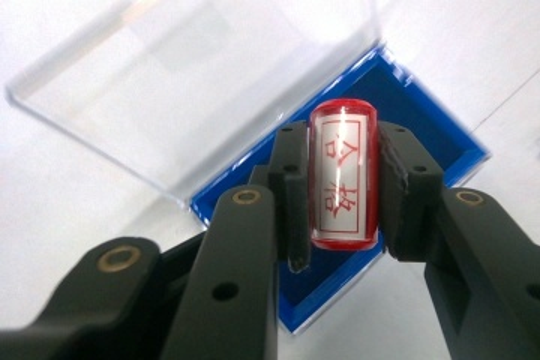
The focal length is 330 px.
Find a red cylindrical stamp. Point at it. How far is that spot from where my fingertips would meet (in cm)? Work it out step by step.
Where the fingertips would meet: at (332, 166), depth ≈ 10.8 cm
Red cylindrical stamp: at (342, 122), depth ≈ 10.2 cm
Forward = object depth − fingertip depth = 10.2 − 10.8 = -0.6 cm
Right of the fingertips ≈ 0.3 cm
Down from the fingertips ≈ -1.3 cm
Total distance = √(forward² + right² + down²) = √((-0.6)² + 0.3² + (-1.3)²) = 1.5 cm
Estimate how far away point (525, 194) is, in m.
0.177
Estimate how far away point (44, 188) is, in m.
0.181
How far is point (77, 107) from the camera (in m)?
0.189
